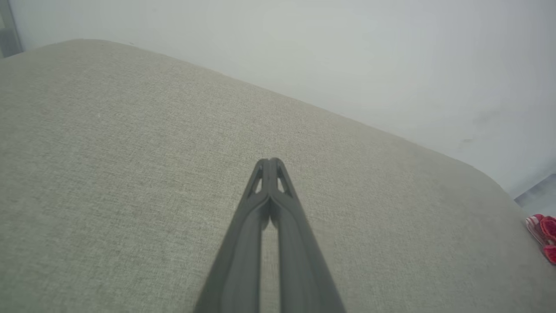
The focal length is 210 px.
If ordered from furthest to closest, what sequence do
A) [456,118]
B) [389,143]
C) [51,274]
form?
1. [456,118]
2. [389,143]
3. [51,274]

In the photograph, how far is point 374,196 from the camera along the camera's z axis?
288 mm

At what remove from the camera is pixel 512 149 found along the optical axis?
2.433 feet

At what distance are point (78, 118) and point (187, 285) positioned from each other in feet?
0.70

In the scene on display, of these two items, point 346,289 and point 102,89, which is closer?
point 346,289

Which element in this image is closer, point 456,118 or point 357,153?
point 357,153

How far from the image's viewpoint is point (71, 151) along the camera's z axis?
0.19 metres

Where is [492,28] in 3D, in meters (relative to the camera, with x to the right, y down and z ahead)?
(0.570, -0.317, 0.528)

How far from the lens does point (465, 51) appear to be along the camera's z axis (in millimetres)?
565

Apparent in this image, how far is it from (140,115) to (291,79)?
1.470ft

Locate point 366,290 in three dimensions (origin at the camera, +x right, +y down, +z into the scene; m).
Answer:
(0.083, 0.131, 0.193)

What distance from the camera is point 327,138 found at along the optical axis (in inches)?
14.43

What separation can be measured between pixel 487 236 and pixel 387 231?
20.7cm

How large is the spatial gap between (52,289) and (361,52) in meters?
0.68

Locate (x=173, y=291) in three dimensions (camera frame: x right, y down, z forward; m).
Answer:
(-0.073, 0.100, 0.145)

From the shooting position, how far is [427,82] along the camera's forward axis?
619 millimetres

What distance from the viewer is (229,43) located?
567 mm

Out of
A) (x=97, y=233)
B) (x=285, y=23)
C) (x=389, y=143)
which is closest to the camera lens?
(x=97, y=233)

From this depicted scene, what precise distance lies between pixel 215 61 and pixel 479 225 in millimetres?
675

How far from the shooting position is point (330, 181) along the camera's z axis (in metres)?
0.28

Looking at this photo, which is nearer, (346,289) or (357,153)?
(346,289)

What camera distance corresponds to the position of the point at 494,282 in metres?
0.25

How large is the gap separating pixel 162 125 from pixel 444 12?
69.0 cm
